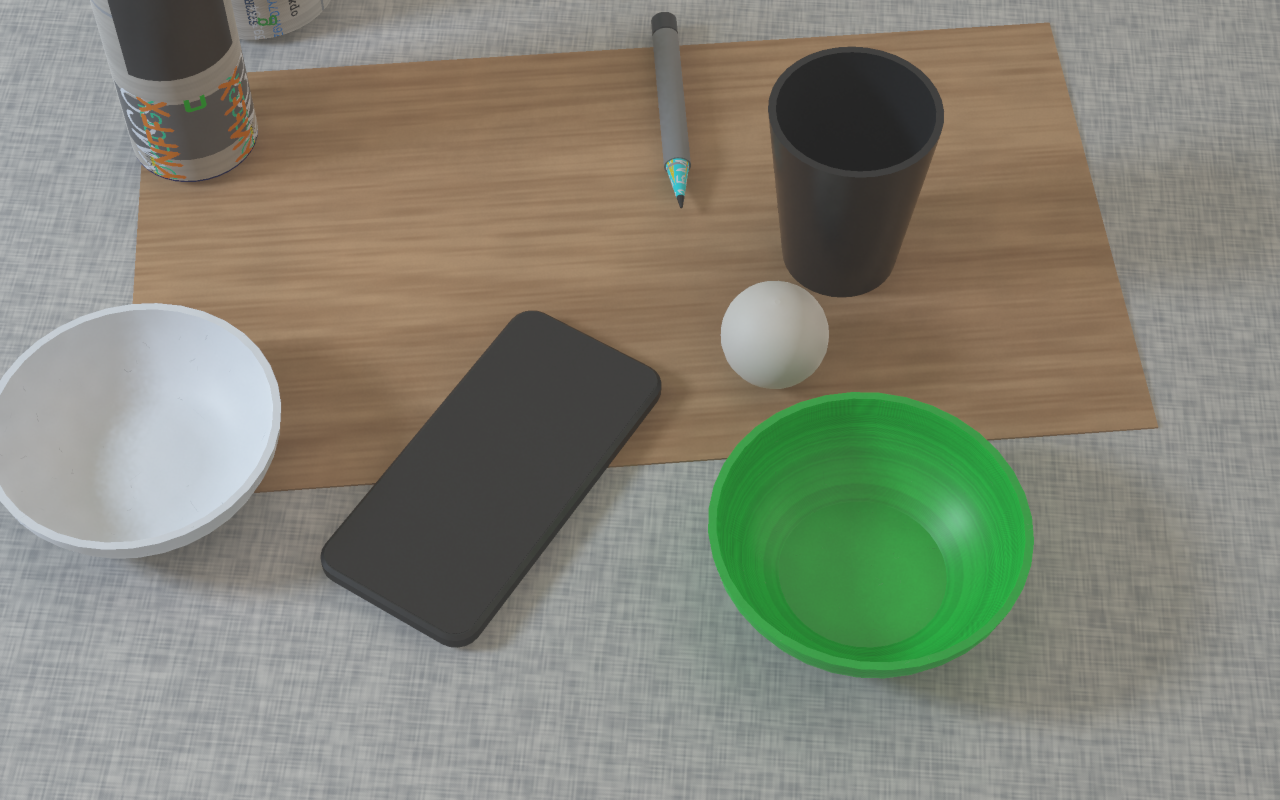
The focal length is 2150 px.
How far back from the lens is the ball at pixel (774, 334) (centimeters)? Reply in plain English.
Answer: 81.0cm, roughly.
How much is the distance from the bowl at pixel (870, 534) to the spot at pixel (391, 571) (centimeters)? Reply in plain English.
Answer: Somewhere around 17.8cm.
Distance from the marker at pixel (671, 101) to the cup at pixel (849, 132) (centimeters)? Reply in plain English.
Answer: About 9.1cm, straight-line.
